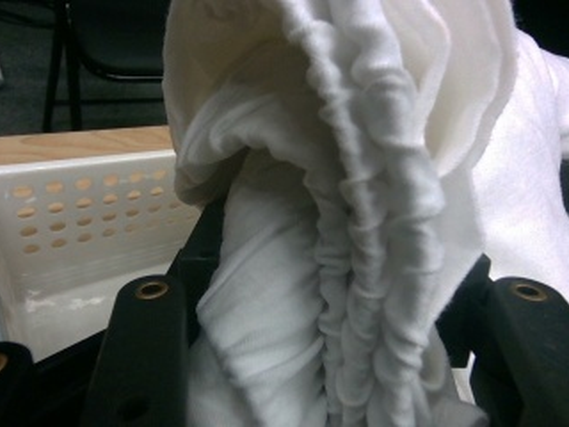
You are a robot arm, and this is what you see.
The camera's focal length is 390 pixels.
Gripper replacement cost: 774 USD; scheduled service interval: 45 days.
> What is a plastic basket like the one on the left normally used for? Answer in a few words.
Holding or storing items
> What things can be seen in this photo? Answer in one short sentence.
The photo shows white gathered fabric, black gripper fingers, a white plastic basket with holes, a wooden surface and part of a dark chair.
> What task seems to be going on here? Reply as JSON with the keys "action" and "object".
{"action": "gripping or handling", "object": "white fabric with gathered edges"}
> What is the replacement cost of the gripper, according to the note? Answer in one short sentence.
The gripper's replacement cost is 774 USD.
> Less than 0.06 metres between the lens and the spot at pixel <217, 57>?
No.
